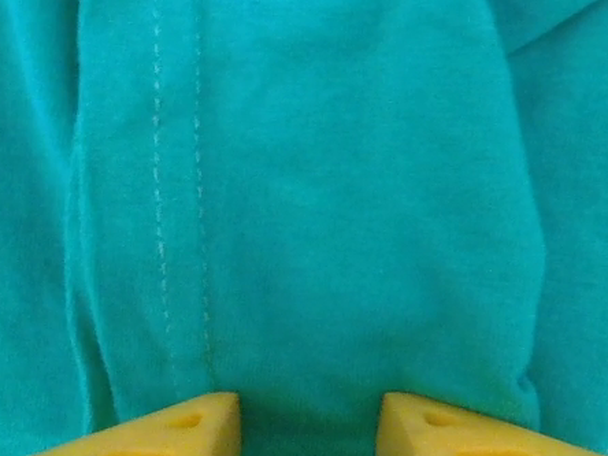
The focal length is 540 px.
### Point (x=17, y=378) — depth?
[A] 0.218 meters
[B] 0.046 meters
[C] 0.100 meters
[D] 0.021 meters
[C] 0.100 meters

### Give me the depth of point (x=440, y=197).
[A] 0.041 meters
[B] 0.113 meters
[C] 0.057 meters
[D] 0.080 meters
[D] 0.080 meters

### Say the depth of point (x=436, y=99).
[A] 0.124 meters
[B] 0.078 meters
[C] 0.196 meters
[B] 0.078 meters

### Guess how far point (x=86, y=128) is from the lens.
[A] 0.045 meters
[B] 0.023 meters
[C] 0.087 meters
[C] 0.087 meters

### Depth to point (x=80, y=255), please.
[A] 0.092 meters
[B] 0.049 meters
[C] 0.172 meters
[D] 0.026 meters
[A] 0.092 meters

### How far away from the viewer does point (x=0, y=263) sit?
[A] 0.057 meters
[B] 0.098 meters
[B] 0.098 meters

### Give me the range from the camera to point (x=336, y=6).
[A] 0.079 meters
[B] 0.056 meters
[A] 0.079 meters

